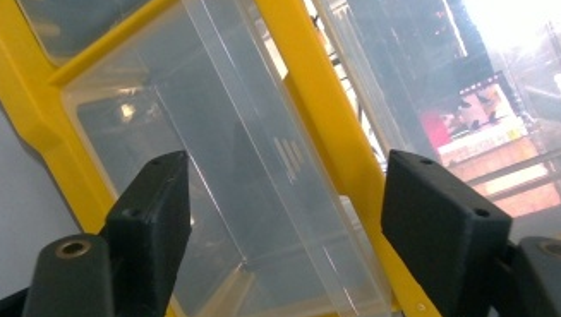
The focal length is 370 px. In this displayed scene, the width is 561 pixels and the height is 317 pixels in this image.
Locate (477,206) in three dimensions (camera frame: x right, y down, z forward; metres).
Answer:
(0.036, 0.009, 0.072)

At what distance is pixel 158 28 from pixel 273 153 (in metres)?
0.058

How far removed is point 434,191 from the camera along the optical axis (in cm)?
7.8

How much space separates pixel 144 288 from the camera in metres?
0.070

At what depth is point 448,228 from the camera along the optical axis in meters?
0.074

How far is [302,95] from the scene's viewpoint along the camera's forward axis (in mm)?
110

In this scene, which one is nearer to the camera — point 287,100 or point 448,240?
point 448,240

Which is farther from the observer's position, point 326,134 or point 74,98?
point 74,98

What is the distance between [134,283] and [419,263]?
0.196 ft

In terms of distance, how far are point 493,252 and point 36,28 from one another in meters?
0.160

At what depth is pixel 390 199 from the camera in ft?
0.309

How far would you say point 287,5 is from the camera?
10.6 cm

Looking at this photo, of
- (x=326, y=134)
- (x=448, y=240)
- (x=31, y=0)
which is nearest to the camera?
(x=448, y=240)

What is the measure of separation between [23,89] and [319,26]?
0.345ft

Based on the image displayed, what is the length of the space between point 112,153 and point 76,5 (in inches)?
2.20

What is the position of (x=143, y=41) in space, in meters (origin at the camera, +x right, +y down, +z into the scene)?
(-0.048, -0.040, 0.126)

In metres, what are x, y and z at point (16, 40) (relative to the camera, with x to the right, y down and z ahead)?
(-0.096, -0.043, 0.129)

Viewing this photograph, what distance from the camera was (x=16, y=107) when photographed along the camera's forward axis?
12.9 cm

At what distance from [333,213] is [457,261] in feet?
0.158

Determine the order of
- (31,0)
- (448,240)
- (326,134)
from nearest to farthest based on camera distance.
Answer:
(448,240), (326,134), (31,0)

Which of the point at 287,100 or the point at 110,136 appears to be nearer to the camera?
the point at 287,100

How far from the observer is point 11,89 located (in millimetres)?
127

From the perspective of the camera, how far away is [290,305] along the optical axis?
0.461 ft
